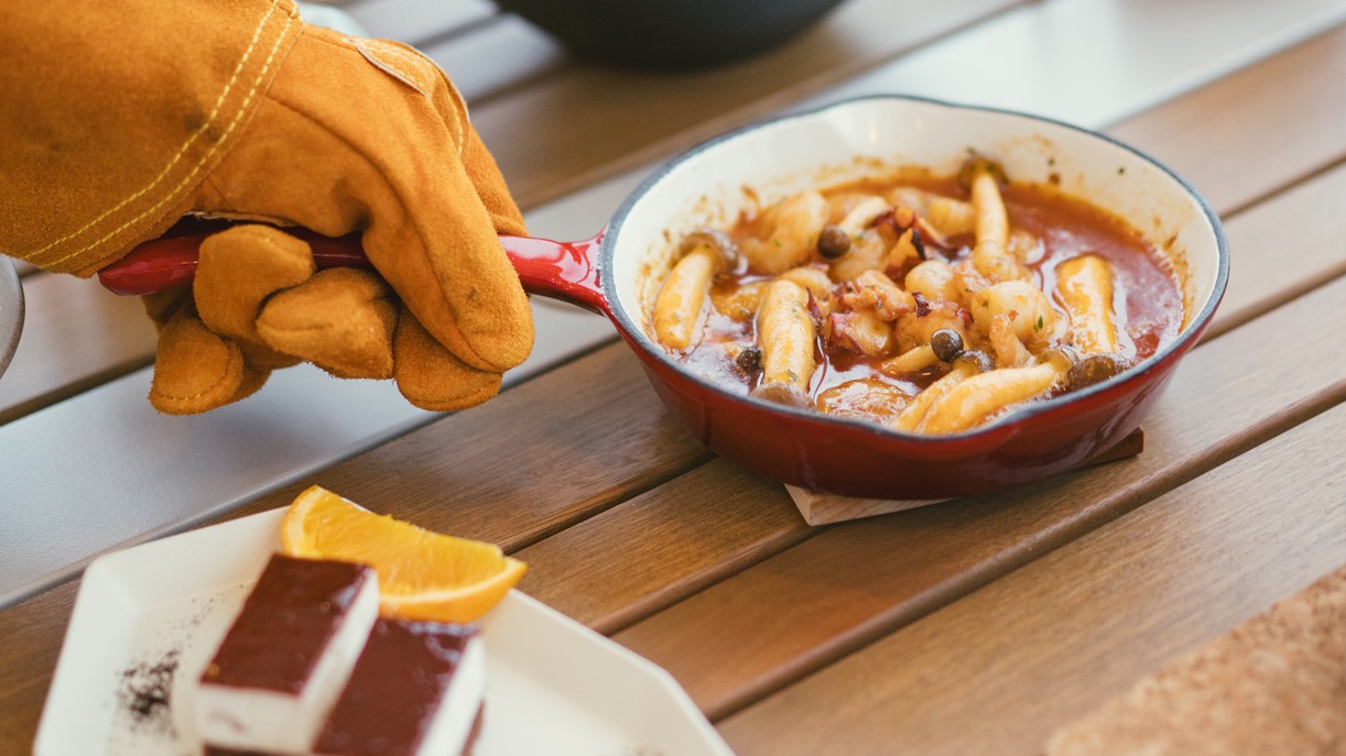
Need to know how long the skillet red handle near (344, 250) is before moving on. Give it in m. 0.127
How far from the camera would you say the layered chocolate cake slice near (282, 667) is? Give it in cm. 50.6
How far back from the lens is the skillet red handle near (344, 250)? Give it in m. 0.588
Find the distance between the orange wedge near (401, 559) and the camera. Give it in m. 0.561
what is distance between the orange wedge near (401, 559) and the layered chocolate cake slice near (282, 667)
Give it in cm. 5.9
